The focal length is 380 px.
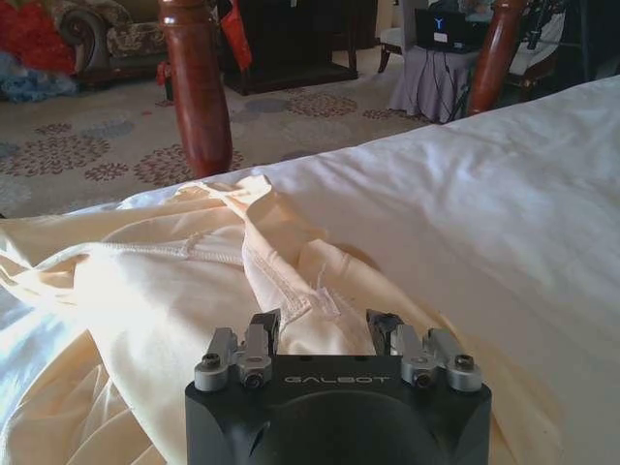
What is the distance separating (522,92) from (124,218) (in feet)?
9.665

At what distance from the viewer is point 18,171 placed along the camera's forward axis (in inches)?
76.77

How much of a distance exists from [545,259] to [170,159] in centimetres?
198.9

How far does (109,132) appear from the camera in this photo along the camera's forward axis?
2379 millimetres

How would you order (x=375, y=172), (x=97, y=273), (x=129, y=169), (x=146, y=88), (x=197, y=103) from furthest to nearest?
(x=146, y=88) → (x=129, y=169) → (x=197, y=103) → (x=375, y=172) → (x=97, y=273)

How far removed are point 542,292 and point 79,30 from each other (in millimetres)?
3466

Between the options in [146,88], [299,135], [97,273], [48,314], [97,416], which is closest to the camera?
[97,416]

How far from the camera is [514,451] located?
207 mm

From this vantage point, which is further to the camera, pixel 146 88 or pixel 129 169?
pixel 146 88

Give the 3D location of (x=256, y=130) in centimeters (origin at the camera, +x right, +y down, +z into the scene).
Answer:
(-32.2, -68.0, 247.3)

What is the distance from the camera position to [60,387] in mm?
297

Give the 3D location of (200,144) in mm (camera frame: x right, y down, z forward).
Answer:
(-200, -170, 719)

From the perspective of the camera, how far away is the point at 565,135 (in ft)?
2.448

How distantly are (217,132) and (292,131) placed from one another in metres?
1.833

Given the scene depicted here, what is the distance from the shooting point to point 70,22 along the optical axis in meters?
2.746

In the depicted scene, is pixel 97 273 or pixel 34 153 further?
pixel 34 153

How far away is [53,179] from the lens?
1.884m

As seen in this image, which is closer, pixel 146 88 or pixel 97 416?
pixel 97 416

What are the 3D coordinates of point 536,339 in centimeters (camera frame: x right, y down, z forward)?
(21.6, 9.9, 35.2)

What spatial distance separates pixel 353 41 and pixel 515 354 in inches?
144.49

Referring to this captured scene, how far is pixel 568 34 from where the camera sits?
7.145 ft

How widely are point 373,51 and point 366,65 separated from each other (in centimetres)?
76.7

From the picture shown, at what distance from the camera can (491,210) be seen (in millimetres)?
520
